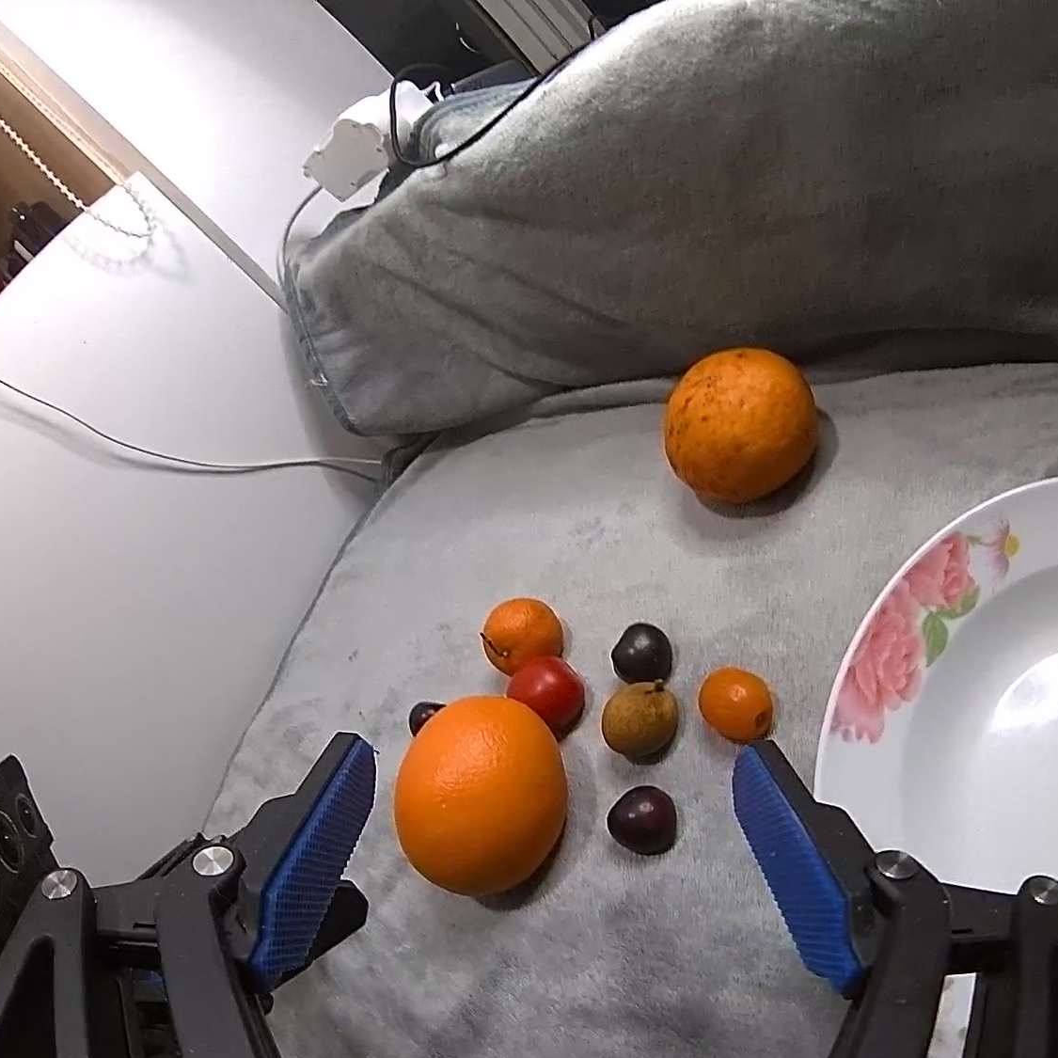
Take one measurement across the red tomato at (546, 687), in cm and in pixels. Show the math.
True span ~ 3.3 cm
Edges: (520, 666), (582, 716)
Span in the image = sqrt((582 - 520)**2 + (716 - 666)**2) = 80 px
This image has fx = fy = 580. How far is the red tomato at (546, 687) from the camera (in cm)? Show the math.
Distance = focal length * true span / span in the image = 580 * 3.3 / 80 = 23.9 cm
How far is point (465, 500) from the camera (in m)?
0.40
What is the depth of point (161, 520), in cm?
37.0
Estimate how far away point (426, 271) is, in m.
0.32
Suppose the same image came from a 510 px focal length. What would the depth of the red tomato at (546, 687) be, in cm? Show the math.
Distance = focal length * true span / span in the image = 510 * 3.3 / 80 = 21.0 cm
